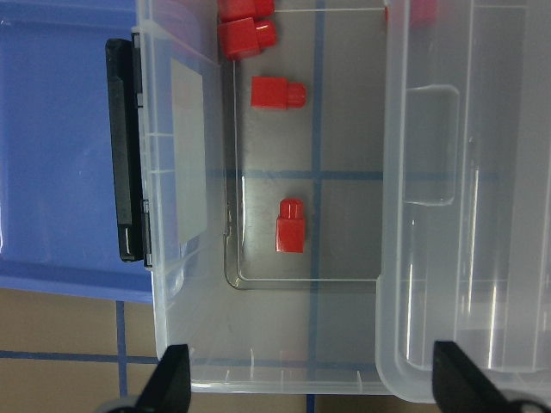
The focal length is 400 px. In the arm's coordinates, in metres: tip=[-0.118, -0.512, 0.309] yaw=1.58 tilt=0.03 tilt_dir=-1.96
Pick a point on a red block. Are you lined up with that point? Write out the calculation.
Red block: at (291, 225)
Going straight down, the gripper lands at: (298, 235)
Error right in the picture ≈ -0.008 m
Error up in the picture ≈ 0.011 m
Picture right, in the arm's axes = (cos(yaw), sin(yaw)) = (cos(1.58), sin(1.58)) = (-0.009, 1.000)
Picture up, in the arm's axes = (-sin(yaw), cos(yaw)) = (-1.000, -0.009)
Move = error right * picture right + error up * picture up = -0.008 * (-0.009, 1.000) + 0.011 * (-1.000, -0.009) = (-0.011, -0.008) m
New position = tip + move = (-0.118, -0.512) + (-0.011, -0.008) = (-0.129, -0.520) m
Length of the move = sqrt((-0.011)^2 + (-0.008)^2) = 0.014 m
Lined up (within 0.02 m)? 0.014 < 0.02, so yes
